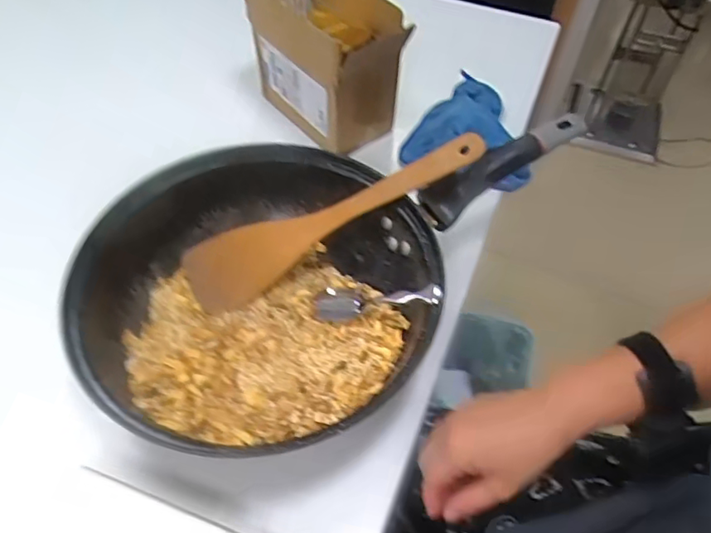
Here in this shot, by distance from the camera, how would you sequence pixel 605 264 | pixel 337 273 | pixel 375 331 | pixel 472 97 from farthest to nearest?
1. pixel 605 264
2. pixel 472 97
3. pixel 337 273
4. pixel 375 331

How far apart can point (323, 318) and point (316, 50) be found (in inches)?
11.43

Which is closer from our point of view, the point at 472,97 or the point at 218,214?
the point at 218,214

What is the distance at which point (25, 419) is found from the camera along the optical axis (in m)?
0.50

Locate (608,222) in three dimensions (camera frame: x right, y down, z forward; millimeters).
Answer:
(832, -146, 1872)

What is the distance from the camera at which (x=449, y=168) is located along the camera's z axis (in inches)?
21.47

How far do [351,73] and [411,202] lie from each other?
0.588ft

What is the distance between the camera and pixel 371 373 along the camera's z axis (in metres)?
0.50

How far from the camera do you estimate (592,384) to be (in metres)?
0.41

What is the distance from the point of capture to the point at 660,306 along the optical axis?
1.94 meters

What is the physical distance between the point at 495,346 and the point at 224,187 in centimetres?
73.3

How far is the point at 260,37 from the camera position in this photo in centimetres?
69.8

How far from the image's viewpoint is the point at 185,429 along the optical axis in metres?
0.45

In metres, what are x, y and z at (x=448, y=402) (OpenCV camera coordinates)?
(0.213, 0.311, 1.299)

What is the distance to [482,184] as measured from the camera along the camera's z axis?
566mm

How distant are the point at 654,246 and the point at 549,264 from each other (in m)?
0.38

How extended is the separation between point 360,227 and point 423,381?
0.18 meters

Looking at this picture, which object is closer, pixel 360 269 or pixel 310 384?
pixel 310 384

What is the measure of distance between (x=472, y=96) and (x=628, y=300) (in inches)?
56.52

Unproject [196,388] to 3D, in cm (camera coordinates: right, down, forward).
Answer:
(-13.3, 10.2, 47.6)

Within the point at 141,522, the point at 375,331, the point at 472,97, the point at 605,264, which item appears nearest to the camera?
the point at 141,522

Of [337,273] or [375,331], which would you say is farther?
[337,273]

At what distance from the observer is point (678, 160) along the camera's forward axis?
1.93 m
